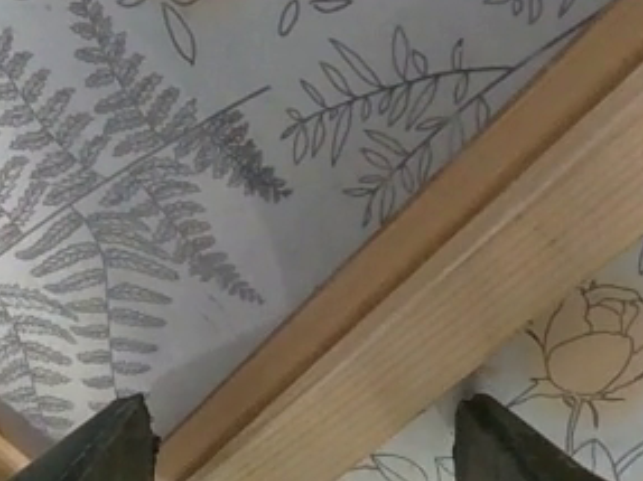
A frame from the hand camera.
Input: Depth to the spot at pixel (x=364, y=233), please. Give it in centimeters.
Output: Roughly 14.3 cm from the viewpoint.
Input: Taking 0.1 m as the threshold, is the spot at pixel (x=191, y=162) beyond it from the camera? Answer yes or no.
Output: yes
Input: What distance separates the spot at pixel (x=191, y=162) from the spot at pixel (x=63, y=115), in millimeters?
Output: Just about 22 mm.
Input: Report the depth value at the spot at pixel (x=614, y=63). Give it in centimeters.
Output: Maybe 11.9 cm.
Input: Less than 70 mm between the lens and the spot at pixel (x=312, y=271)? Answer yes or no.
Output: no
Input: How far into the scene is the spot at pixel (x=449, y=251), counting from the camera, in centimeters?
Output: About 12.8 cm.
